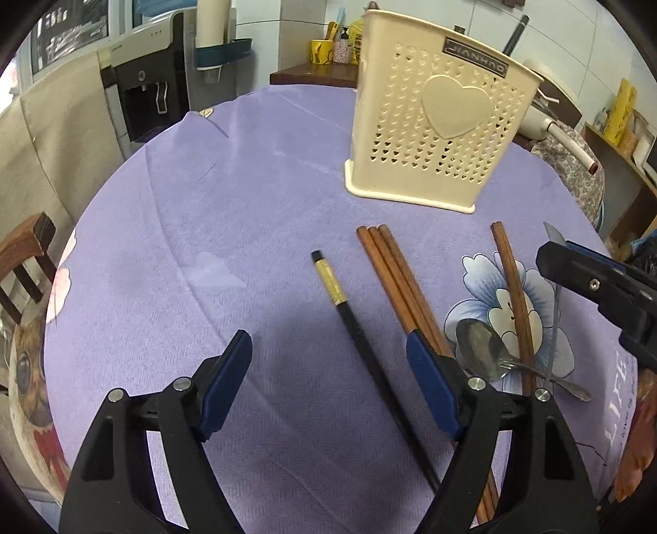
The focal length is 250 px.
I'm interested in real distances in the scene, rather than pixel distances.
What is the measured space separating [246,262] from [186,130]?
0.865 feet

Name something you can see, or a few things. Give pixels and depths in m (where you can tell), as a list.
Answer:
- gold band [330,281]
- metal spoon [481,349]: 0.130 m
- water dispenser [148,86]
- cream perforated utensil holder [435,132]: 0.157 m
- wooden chair [25,255]

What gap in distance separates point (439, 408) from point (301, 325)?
8.7 centimetres

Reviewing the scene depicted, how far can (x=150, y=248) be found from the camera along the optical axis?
0.16 m

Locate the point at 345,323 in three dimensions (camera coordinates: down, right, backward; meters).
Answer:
(0.033, 0.010, -0.140)

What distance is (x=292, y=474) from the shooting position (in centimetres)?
8.8

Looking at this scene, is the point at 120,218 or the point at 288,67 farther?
the point at 288,67

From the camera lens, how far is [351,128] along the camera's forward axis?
299mm

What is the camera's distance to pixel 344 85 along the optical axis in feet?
1.82

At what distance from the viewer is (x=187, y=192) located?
198mm

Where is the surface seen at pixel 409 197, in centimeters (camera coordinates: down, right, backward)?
(-6.1, 7.2, -21.1)

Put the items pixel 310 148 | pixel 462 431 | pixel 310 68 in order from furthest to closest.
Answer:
pixel 310 68 → pixel 310 148 → pixel 462 431

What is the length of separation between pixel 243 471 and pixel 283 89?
20.04 inches

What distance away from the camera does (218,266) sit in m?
0.15

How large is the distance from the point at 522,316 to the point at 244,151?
0.30 meters

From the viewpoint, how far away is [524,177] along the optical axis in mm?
289

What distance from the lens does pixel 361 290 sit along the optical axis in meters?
0.15

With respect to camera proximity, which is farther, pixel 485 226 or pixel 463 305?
pixel 485 226
